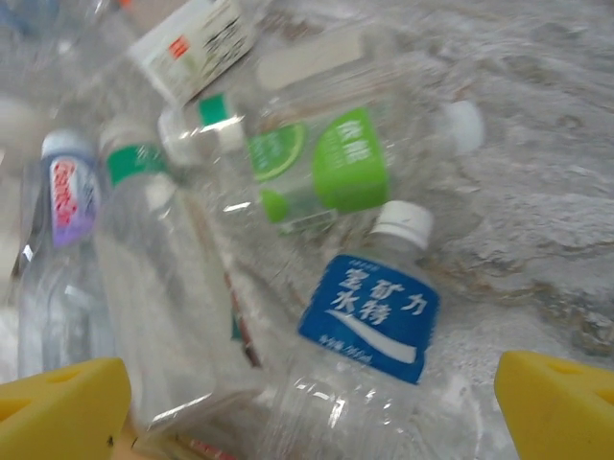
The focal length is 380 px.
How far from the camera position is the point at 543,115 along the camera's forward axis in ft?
0.846

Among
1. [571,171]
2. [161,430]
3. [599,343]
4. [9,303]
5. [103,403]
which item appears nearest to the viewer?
[103,403]

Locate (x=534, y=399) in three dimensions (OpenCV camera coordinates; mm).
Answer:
(48, 36, 78)

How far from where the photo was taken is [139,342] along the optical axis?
0.623ft

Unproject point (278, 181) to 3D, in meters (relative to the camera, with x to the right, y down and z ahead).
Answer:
(-0.017, -0.027, 0.210)

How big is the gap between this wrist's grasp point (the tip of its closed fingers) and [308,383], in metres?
0.143

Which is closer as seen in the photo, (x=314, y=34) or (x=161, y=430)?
(x=161, y=430)

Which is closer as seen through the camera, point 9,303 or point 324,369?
point 324,369

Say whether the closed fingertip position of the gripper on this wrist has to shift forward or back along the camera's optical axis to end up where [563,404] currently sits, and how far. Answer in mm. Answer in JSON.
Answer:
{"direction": "back", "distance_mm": 24}

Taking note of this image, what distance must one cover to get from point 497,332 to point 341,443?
11.1 centimetres

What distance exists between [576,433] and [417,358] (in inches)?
4.35

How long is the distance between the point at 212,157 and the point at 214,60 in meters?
0.076

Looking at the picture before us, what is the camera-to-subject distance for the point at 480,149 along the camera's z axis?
0.257 metres

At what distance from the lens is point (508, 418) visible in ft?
0.290

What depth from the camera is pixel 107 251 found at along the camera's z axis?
0.219 meters

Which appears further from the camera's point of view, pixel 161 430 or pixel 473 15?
pixel 473 15

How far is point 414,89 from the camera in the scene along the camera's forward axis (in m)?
0.281

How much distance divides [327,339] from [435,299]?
5.6 cm

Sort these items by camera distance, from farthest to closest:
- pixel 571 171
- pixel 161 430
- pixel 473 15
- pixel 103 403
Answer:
pixel 473 15, pixel 571 171, pixel 161 430, pixel 103 403

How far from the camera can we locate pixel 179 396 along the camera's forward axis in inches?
6.76

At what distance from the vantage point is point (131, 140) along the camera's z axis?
0.250 metres

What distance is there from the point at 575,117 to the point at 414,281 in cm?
18.3

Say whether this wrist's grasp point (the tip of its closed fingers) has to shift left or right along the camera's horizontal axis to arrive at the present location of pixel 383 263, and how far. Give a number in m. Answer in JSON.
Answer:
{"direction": "right", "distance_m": 0.035}

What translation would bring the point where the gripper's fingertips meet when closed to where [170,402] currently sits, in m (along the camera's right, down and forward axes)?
(-0.065, 0.044, 0.078)

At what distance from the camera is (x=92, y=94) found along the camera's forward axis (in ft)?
1.090

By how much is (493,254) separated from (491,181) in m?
0.051

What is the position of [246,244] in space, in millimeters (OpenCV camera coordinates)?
(-43, 10, 261)
